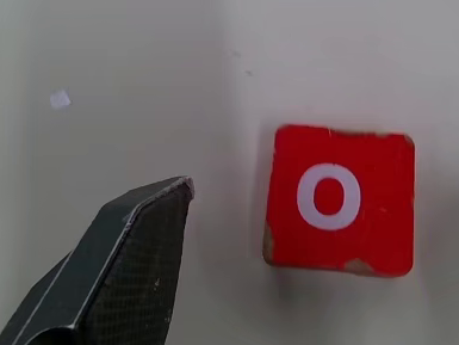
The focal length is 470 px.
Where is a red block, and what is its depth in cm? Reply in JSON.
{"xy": [341, 191], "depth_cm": 10.4}
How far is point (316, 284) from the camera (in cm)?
10.5
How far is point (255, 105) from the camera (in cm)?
12.0
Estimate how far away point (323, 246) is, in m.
0.102
